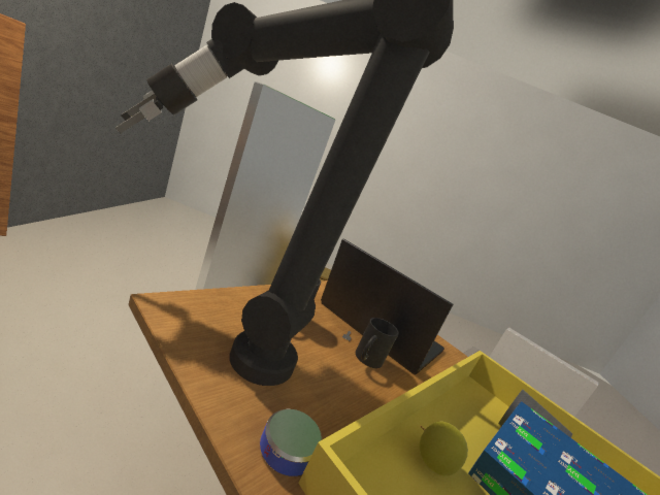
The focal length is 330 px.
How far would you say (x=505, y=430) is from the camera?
1.885 ft

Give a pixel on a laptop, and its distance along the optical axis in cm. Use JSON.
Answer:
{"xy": [388, 300], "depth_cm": 80.0}

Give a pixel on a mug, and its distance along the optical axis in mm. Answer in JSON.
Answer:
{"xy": [376, 342], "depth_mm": 726}

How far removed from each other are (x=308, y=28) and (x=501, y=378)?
2.816ft

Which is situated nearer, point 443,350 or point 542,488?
point 542,488

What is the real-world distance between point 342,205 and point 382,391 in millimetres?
412

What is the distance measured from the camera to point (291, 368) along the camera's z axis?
0.593m

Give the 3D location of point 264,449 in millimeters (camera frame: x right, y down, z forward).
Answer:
(-89, 273, 449)

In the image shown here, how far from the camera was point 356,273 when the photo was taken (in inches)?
33.50

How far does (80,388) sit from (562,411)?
171.8 centimetres

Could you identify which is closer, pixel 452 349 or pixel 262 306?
pixel 262 306

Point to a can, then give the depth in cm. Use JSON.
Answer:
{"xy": [289, 441], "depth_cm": 45.1}

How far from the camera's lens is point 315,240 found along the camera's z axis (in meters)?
0.511

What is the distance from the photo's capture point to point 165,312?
0.655 metres

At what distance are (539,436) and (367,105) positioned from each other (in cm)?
62.3

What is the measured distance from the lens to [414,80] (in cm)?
45.7

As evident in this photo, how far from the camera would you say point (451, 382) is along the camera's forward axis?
749 millimetres

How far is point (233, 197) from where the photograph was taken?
148.7 cm

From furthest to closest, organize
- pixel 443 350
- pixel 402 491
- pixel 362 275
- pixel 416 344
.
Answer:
pixel 443 350 → pixel 362 275 → pixel 416 344 → pixel 402 491

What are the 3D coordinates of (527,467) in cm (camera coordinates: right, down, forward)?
(31.0, 34.5, 52.0)
